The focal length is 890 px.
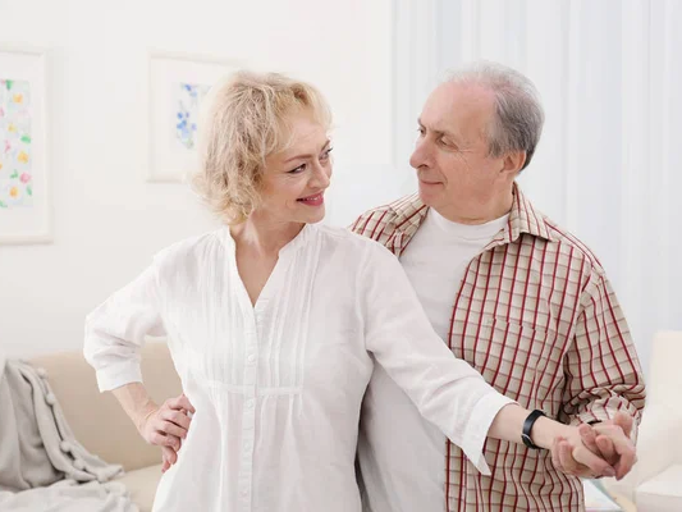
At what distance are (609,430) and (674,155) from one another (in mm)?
2806

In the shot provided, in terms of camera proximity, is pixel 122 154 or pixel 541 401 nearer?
pixel 541 401

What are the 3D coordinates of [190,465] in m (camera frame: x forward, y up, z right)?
(1.57, -0.37, -0.26)

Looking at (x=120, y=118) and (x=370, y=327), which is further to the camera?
(x=120, y=118)

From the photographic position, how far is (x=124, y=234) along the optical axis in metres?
4.22

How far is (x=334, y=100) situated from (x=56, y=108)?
1653 millimetres

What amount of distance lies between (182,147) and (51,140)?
66 cm

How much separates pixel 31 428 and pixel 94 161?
1277mm

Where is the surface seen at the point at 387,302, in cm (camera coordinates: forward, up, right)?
(152, -8, 8)

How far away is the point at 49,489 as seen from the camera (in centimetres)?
330

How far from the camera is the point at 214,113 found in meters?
1.55

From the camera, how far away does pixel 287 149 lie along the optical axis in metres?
1.51

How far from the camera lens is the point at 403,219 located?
1.84 metres

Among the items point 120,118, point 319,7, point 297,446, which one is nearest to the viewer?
point 297,446

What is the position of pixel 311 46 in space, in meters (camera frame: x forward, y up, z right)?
(4.92, 1.15, -0.16)

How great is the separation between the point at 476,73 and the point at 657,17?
8.00ft

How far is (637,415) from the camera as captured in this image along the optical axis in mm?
1667

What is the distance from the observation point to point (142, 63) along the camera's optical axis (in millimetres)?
4235

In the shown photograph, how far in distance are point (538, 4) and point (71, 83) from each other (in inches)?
85.0

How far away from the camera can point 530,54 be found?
4125mm

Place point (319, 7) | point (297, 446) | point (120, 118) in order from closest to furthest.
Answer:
point (297, 446) < point (120, 118) < point (319, 7)

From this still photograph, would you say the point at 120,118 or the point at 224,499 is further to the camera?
the point at 120,118

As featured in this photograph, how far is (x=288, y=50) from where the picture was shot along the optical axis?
481 centimetres
